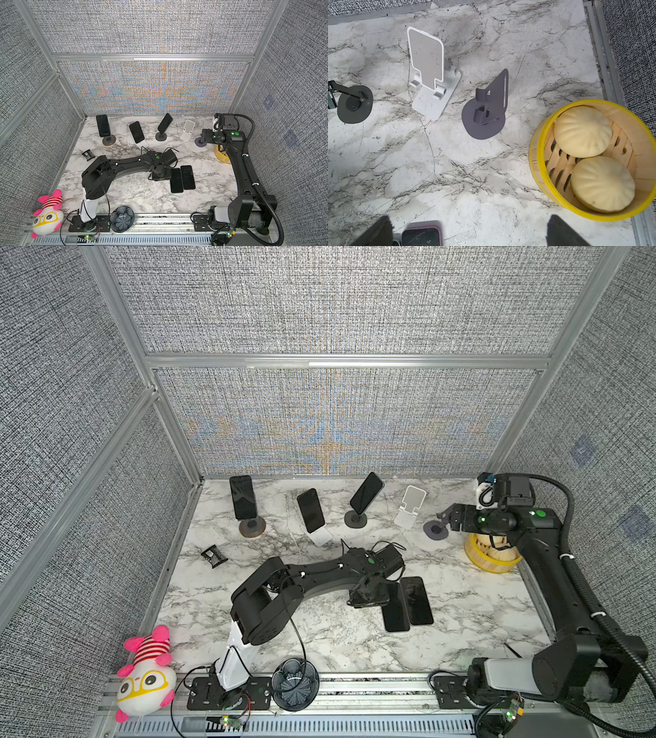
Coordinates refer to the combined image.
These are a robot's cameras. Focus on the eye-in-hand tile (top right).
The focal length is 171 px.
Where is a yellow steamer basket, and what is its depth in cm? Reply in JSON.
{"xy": [542, 141], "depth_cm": 25.2}
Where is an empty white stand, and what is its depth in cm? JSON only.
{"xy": [429, 70], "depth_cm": 28.5}
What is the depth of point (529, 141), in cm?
31.7
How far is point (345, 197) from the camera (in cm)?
33.6
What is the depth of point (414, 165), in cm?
33.3
